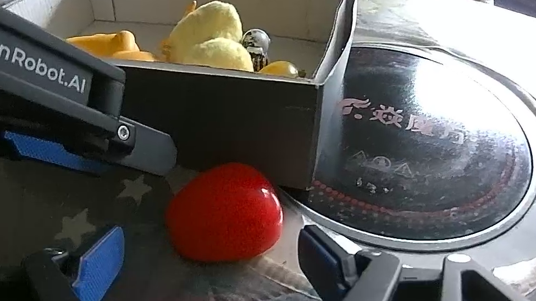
Q: What's the small round red ball-like toy at (227, 215)'s width? Reply in plain English.
A: My estimate is 55mm.
Q: Measure the straight-line distance from the box at (266, 123) to the small round red ball-like toy at (227, 215). Reply in plain English.
A: approx 52mm
Q: Work out how far the box at (266, 123) is from the camera's viewpoint. Reply in plain English.
A: That's 206mm.
